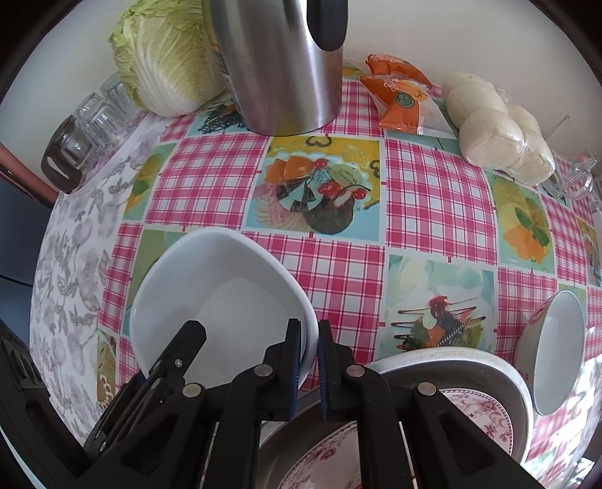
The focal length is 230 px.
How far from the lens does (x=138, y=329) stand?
11.7cm

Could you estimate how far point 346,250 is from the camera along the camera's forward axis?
0.603ft

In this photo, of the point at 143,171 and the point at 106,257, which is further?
the point at 143,171

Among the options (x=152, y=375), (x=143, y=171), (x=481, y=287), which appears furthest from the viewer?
(x=143, y=171)

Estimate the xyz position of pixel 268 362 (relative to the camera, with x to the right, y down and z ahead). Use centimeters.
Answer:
(-1.5, 4.0, 8.8)

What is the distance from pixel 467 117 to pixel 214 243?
0.916ft

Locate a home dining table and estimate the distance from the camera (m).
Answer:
[432, 196], 0.188 m

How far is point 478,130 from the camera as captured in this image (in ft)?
0.49

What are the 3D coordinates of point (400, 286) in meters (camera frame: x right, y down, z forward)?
(0.076, 0.018, 0.173)

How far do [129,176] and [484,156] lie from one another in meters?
0.44

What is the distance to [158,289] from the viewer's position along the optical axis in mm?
131

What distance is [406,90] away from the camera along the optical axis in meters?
0.17

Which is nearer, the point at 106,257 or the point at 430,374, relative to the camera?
the point at 430,374

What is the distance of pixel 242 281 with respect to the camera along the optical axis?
0.511 feet

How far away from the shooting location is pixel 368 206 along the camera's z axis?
19.2 centimetres

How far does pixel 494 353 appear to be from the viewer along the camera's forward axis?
149 millimetres

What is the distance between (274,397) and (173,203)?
8.71 inches

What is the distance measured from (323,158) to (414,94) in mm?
129
